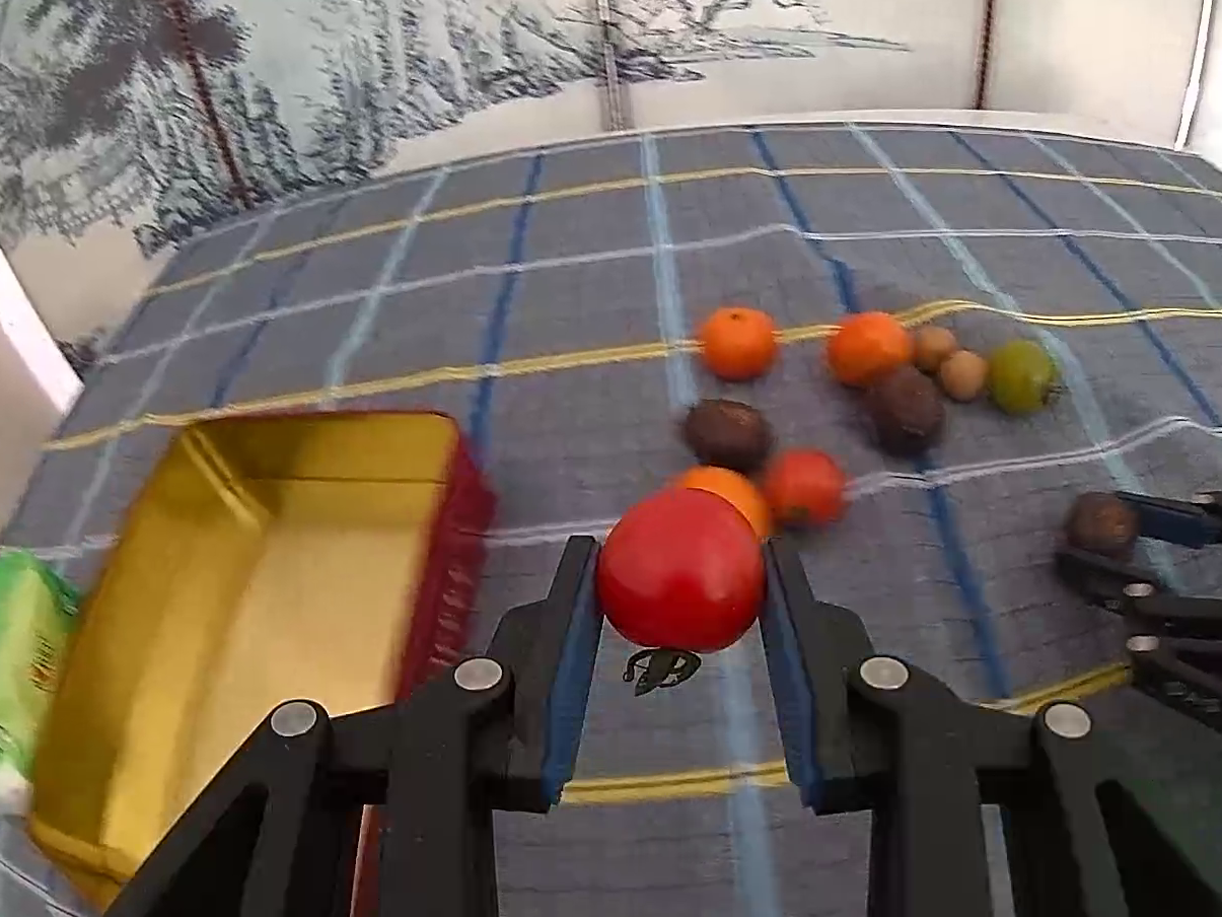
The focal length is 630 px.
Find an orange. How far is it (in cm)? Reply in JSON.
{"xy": [734, 337], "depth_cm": 30.4}
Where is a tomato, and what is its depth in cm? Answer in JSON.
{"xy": [677, 566], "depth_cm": 10.1}
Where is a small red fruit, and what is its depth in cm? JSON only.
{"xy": [801, 479], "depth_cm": 23.8}
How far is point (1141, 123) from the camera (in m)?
0.764
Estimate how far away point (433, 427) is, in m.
0.248
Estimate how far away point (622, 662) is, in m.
0.216
